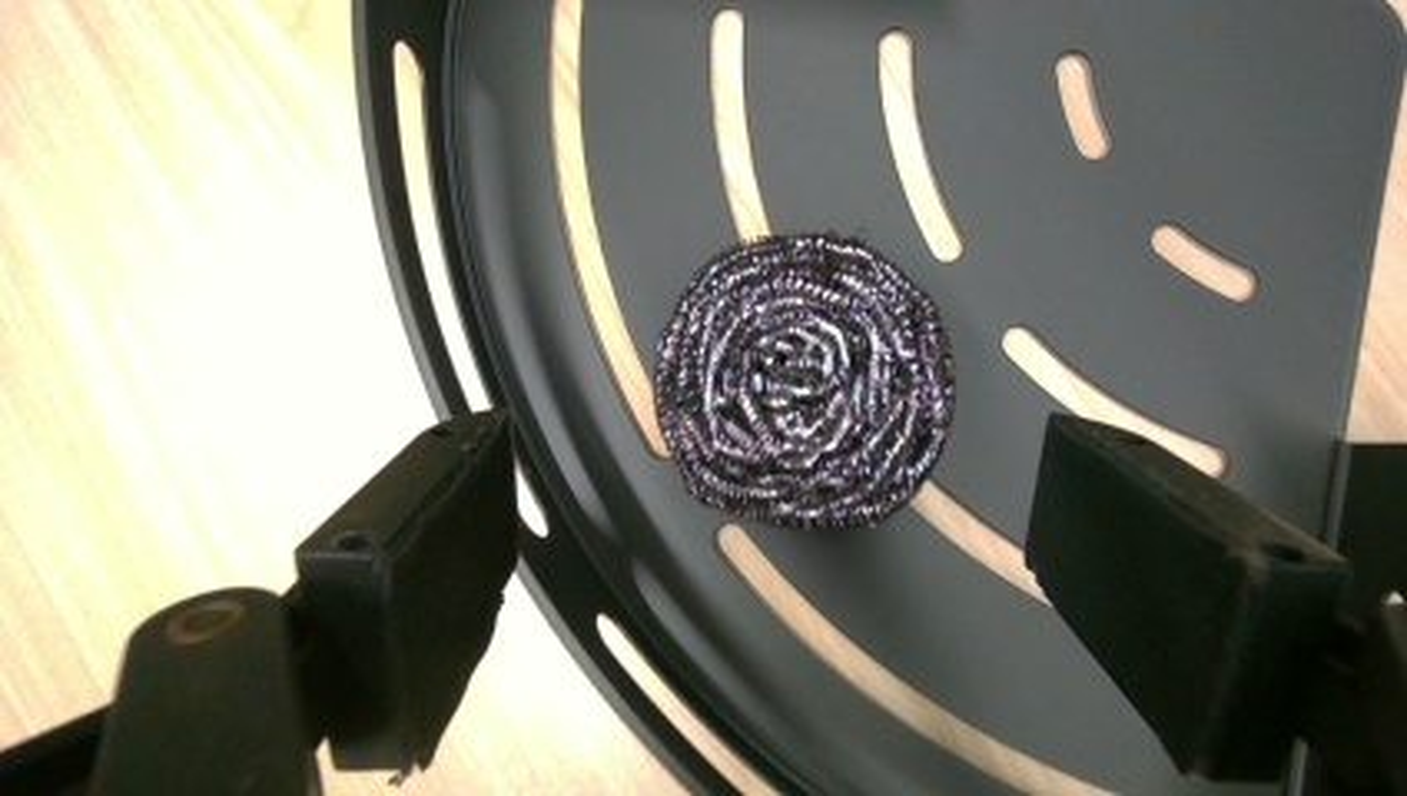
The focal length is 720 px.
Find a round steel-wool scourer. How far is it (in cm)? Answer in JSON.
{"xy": [804, 379], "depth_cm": 13.2}
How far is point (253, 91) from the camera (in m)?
0.19
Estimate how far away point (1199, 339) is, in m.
0.16
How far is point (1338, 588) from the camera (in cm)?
6.1
